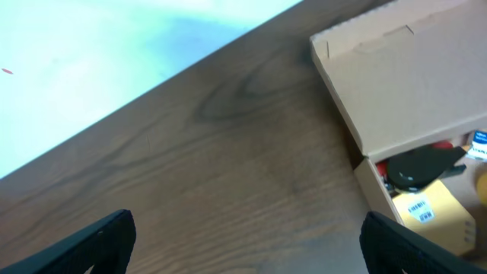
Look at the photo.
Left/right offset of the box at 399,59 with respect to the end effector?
Right: 172 mm

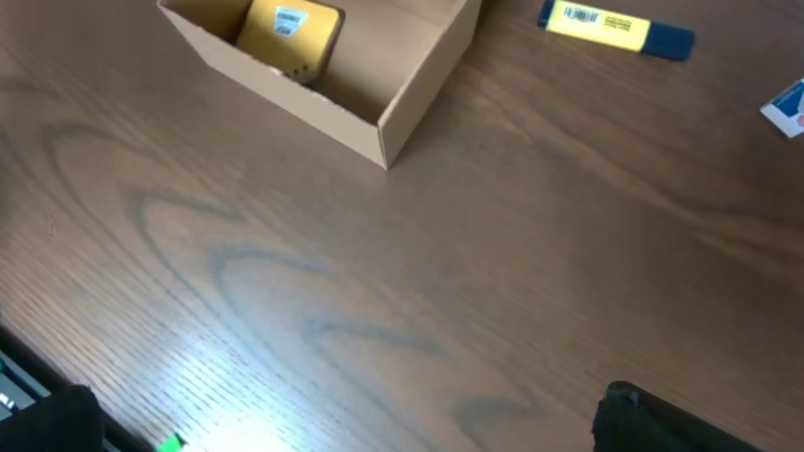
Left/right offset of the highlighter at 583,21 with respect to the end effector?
Right: 192 mm

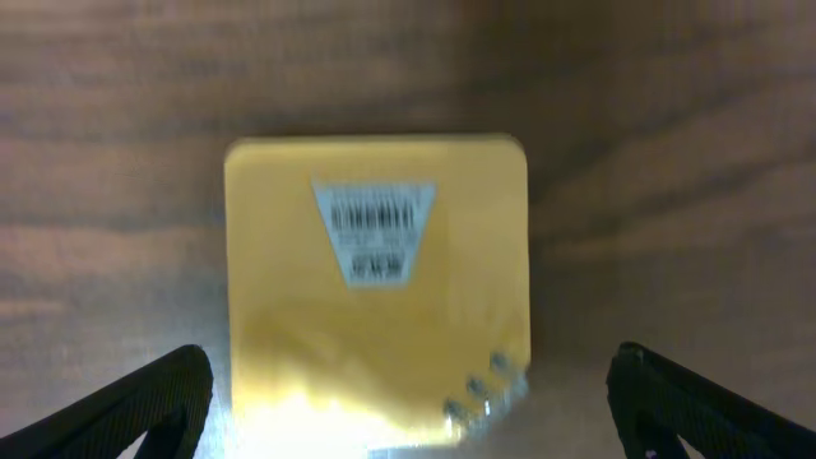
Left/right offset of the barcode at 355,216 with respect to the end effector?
Left: 12 mm

